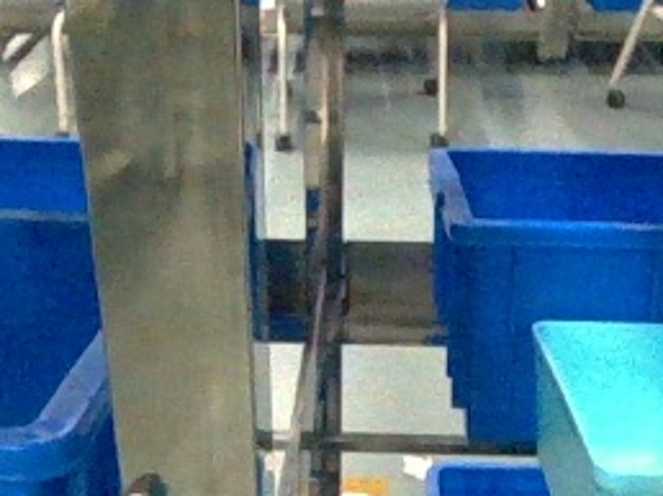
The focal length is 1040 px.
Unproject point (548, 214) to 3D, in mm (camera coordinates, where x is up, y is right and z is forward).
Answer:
(33, 220, 1052)

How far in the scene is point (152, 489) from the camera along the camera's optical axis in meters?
0.10

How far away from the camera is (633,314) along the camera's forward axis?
28.91 inches

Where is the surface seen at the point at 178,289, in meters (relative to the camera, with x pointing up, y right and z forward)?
(-0.010, -0.036, 0.247)

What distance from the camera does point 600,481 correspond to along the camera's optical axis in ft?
1.67

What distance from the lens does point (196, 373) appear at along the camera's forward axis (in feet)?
0.84

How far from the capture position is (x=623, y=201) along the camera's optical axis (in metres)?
1.04

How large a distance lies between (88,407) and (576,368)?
0.42 metres

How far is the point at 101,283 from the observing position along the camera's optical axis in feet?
0.83

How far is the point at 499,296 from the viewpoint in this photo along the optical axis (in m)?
0.74

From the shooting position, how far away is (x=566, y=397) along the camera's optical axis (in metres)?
0.59

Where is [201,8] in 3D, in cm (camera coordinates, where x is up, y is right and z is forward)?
(4.9, -2.7, 21.8)

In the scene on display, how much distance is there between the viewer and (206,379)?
0.843ft

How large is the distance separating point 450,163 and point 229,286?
72.3 cm

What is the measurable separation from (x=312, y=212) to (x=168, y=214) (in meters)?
0.77
